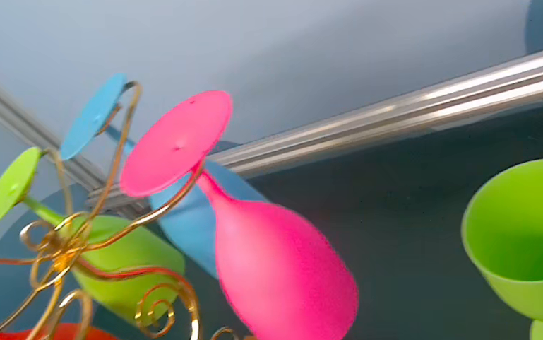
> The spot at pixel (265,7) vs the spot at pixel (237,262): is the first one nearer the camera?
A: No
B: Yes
A
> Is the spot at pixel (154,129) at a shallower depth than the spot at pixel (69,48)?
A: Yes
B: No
A
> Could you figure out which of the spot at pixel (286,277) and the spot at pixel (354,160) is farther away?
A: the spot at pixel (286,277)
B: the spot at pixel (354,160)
B
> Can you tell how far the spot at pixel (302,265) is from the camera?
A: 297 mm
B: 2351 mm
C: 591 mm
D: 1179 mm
A
